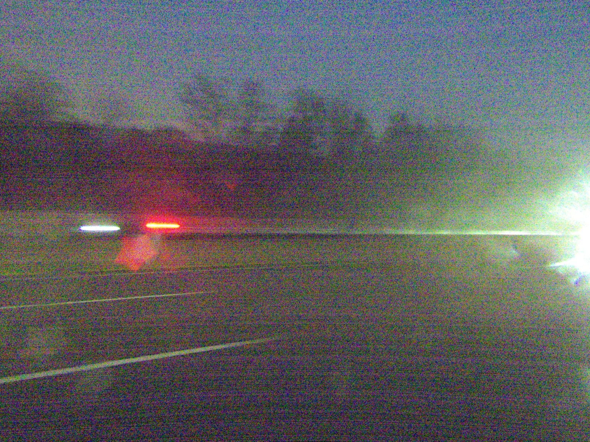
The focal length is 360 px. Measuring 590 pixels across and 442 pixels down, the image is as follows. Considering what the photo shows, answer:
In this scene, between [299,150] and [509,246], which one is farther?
[299,150]

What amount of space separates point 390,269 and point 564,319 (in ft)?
21.5

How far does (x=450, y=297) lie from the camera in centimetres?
746

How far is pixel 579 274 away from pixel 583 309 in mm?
5842

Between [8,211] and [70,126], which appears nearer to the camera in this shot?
[8,211]

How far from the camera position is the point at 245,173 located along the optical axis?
47641mm

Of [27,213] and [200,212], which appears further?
[200,212]

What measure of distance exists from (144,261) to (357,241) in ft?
29.4

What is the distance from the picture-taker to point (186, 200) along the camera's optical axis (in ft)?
127

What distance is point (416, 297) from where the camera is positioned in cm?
742

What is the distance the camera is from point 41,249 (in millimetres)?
11201

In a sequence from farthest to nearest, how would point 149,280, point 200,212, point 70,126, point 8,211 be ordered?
point 70,126 > point 200,212 > point 8,211 > point 149,280

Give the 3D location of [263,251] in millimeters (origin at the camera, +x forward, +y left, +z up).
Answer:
(14400, 1230, -1134)

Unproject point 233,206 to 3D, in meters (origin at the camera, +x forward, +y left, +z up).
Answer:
(41.92, 6.99, 1.61)

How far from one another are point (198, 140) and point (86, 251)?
41116mm

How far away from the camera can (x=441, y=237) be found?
1925 centimetres

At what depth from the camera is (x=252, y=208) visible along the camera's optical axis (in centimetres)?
4281

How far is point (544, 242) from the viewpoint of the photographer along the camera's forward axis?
24064 mm

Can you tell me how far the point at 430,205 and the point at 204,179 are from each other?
118ft

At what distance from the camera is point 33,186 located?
33.6m

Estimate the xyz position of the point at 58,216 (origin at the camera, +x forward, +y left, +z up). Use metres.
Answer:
(31.56, 19.75, 0.38)

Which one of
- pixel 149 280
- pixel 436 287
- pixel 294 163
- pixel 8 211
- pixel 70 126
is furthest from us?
pixel 294 163

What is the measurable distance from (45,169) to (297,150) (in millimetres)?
29133
